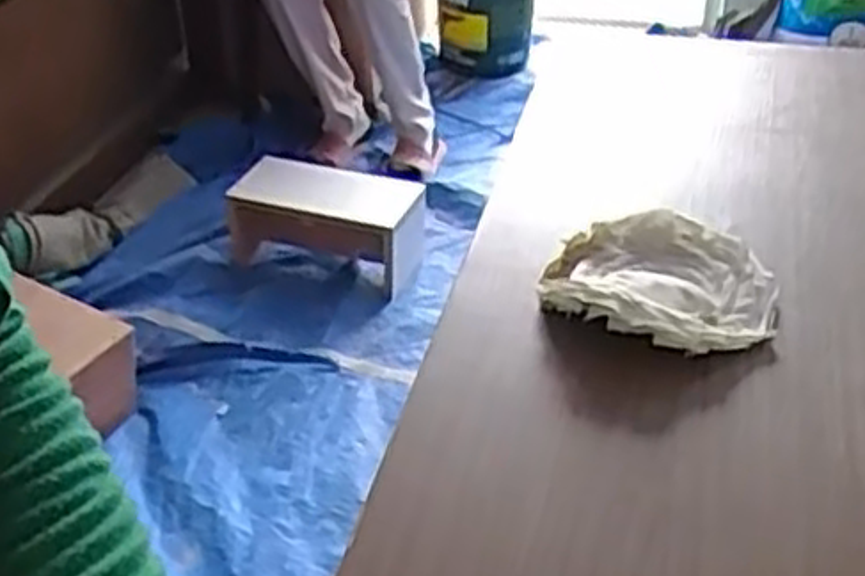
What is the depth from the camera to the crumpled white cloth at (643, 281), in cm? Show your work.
Edge pixels: (550, 260), (775, 334)
Actual size across the line of sight ~ 18.7 cm
Size in the image = sqrt((775 - 550)**2 + (334 - 260)**2) = 237 px
Focal length ~ 1150 px
Distance = focal length * actual size / size in the image = 1150 * 18.7 / 237 = 90.7 cm
